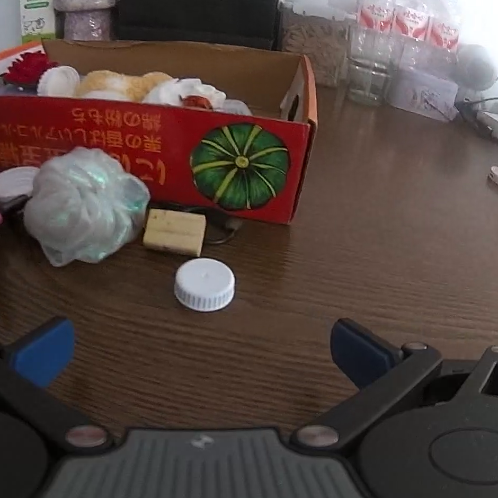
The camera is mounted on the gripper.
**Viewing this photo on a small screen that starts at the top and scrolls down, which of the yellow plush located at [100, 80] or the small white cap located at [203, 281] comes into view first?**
the yellow plush

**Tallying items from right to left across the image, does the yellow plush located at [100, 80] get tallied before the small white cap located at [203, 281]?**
no

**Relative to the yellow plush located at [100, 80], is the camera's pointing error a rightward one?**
yes

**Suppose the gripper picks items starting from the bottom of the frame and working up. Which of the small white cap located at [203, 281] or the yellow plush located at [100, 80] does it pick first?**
the small white cap

